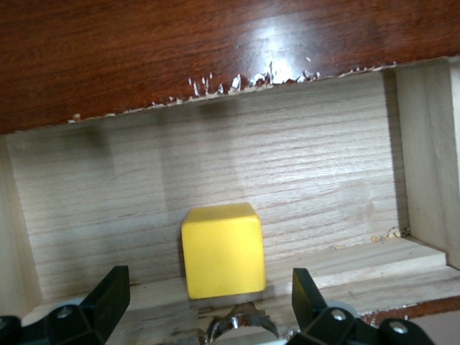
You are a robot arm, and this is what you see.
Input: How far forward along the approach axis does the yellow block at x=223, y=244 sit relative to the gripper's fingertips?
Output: Roughly 15 mm.
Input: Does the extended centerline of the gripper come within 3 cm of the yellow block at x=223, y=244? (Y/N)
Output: Y
